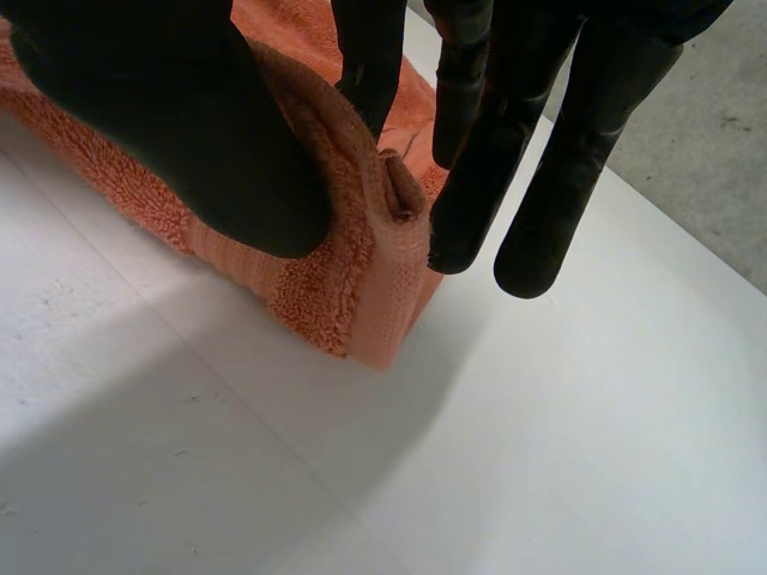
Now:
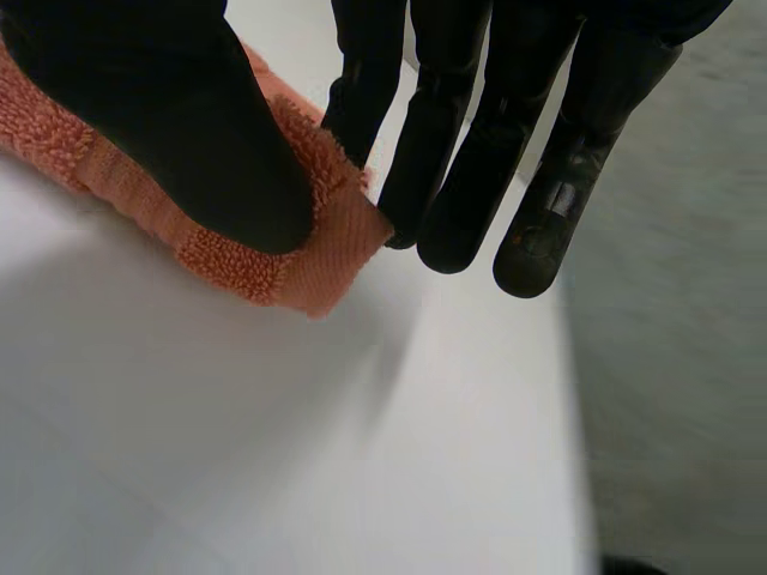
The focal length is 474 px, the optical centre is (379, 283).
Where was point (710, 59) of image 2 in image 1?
out of view
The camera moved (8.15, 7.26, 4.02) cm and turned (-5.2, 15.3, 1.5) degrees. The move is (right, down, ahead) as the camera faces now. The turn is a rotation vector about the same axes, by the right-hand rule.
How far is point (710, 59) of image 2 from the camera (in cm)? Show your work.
Match in image 1: out of view, so can't triangulate
Estimated depth ≈ 46.4 cm
